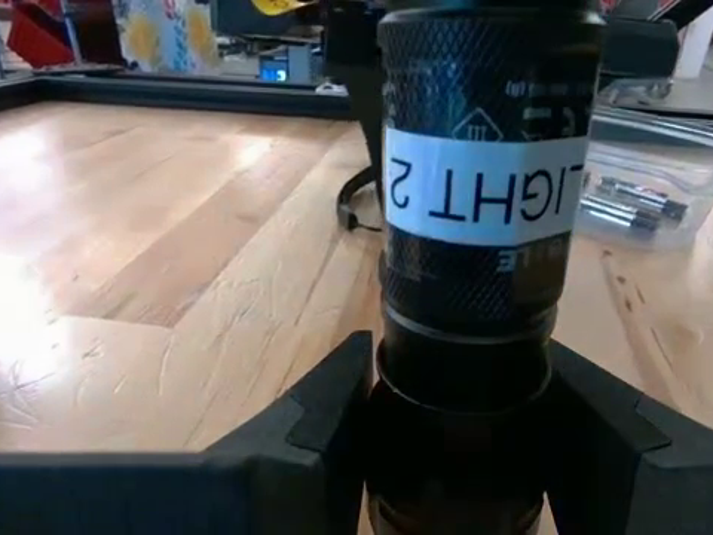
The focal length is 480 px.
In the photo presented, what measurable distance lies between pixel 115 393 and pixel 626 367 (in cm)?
17.6

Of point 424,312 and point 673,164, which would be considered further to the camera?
point 673,164

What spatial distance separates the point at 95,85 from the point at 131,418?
454mm

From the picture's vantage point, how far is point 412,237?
0.222 ft

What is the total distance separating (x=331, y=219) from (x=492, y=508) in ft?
0.701

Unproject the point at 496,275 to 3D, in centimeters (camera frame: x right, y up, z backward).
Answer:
(1.9, -0.1, -6.5)

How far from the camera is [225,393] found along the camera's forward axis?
15.9 centimetres

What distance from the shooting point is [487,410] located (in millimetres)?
72

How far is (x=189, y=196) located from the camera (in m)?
0.300

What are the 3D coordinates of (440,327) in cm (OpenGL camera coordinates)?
(1.2, -0.9, -6.9)

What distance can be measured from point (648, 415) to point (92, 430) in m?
0.145

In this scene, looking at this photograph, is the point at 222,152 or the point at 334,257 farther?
the point at 222,152

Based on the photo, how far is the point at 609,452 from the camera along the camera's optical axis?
2.44 inches

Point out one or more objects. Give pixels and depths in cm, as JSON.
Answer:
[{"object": "flashlight", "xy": [487, 193], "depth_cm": 6.1}]

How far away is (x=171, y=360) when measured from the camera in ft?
0.566

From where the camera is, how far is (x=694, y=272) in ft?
0.741

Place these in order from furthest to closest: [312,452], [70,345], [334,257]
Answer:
1. [334,257]
2. [70,345]
3. [312,452]

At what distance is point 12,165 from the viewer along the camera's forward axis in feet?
1.118
